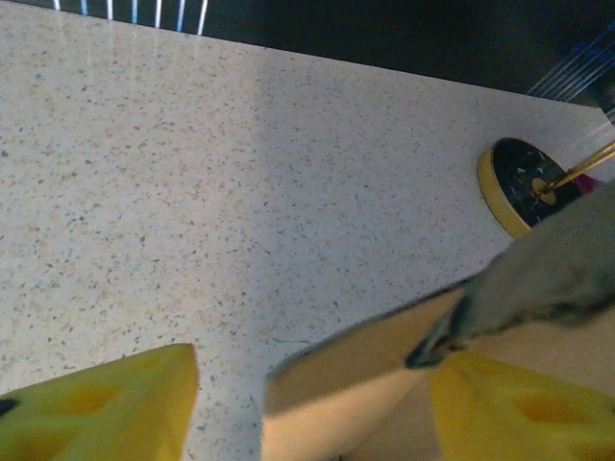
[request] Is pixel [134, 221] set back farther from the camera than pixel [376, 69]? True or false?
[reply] False.
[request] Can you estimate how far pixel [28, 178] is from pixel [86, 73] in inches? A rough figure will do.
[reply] 4
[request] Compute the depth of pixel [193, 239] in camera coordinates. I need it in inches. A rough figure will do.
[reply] 10
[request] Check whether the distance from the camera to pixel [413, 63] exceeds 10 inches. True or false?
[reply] True.
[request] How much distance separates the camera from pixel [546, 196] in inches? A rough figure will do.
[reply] 16
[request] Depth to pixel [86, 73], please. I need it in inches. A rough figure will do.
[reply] 11
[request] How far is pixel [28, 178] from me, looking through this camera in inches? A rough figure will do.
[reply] 9
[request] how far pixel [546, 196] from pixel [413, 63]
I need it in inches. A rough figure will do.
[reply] 9
